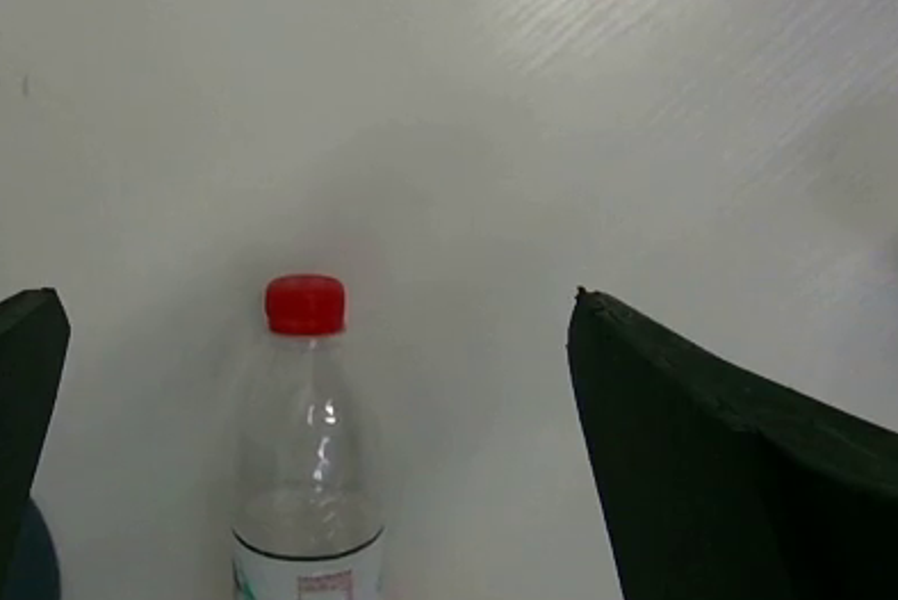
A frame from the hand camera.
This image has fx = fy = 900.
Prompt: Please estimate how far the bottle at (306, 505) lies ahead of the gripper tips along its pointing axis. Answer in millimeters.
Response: 57mm

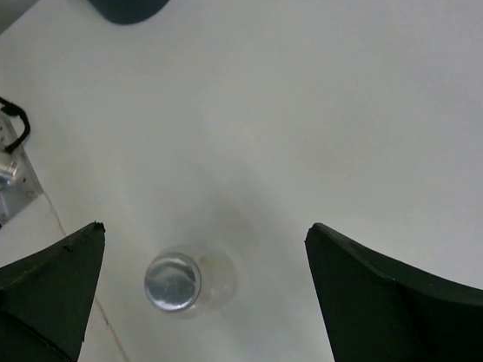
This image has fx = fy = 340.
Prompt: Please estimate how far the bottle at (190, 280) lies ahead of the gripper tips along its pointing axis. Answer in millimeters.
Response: 54mm

